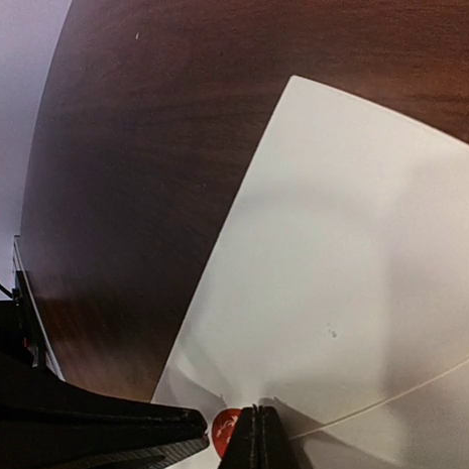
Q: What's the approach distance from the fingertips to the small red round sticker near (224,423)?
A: Roughly 9 mm.
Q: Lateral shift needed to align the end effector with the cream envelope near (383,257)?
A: Right: 28 mm.
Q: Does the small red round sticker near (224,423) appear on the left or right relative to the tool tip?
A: Left.
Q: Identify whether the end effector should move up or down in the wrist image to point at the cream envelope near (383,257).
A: Up.
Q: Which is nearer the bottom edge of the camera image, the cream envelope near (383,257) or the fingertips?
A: The fingertips.
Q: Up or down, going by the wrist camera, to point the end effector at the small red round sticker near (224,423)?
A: Down.
